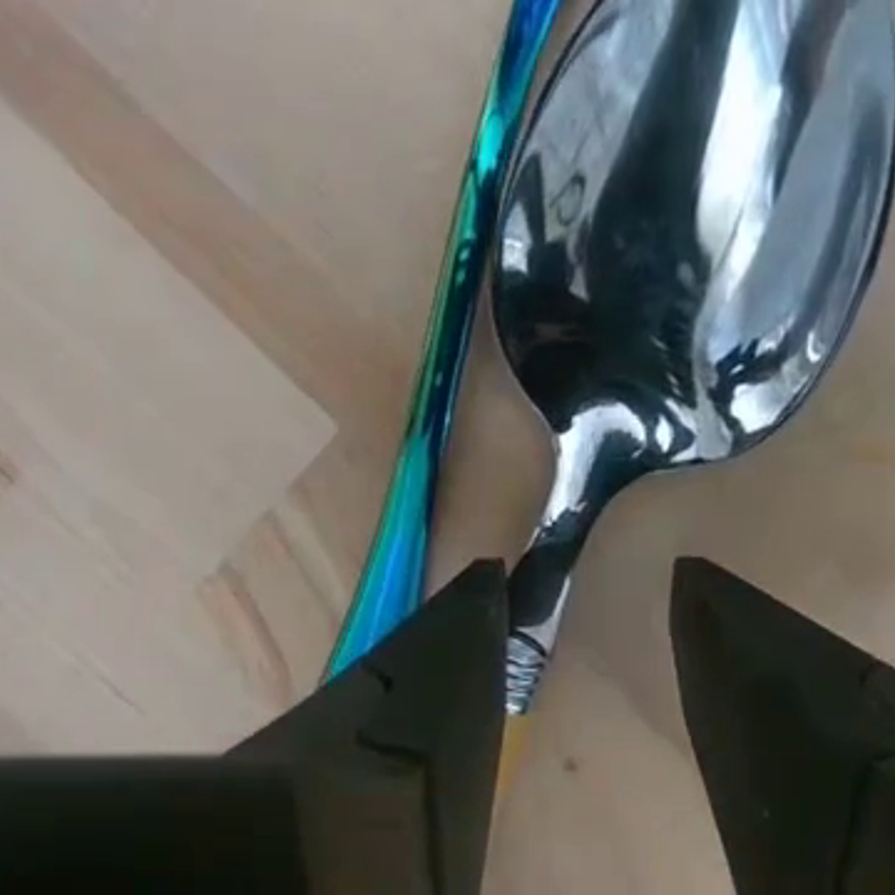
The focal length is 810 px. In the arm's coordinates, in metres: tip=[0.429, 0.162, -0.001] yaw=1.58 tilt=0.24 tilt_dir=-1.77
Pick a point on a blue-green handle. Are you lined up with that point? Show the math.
Blue-green handle: pixel (386, 600)
Where the gripper would land: (608, 572)
Gap right in the image ≈ -0.032 m
Gap up in the image ≈ -0.006 m
Image right, in the arm's axes = (cos(yaw), sin(yaw)) = (cos(1.58), sin(1.58)) = (-0.009, 1.000)
Image up, in the arm's axes = (-sin(yaw), cos(yaw)) = (-1.000, -0.009)
Move = gap right × image right + gap up × image up = -0.032 × (-0.009, 1.000) + (-0.006) × (-1.000, -0.009) = (0.006, -0.032) m
New position = tip + move = (0.429, 0.162) + (0.006, -0.032) = (0.435, 0.130) m
Distance to move = √(0.006² + (-0.032)²) = 0.033 m
Lined up (within 0.02 m)? 0.033 ≥ 0.02, so no
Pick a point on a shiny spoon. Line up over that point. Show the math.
Shiny spoon: pixel (707, 160)
Where the gripper would land: (608, 572)
Gap right in the image ≈ 0.011 m
Gap up in the image ≈ 0.055 m
Image right, in the arm's axes = (cos(yaw), sin(yaw)) = (cos(1.58), sin(1.58)) = (-0.009, 1.000)
Image up, in the arm's axes = (-sin(yaw), cos(yaw)) = (-1.000, -0.009)
Move = gap right × image right + gap up × image up = 0.011 × (-0.009, 1.000) + 0.055 × (-1.000, -0.009) = (-0.055, 0.011) m
New position = tip + move = (0.429, 0.162) + (-0.055, 0.011) = (0.374, 0.173) m
Distance to move = √((-0.055)² + 0.011²) = 0.056 m
Already lined up (within 0.02 m)? 0.056 ≥ 0.02, so no
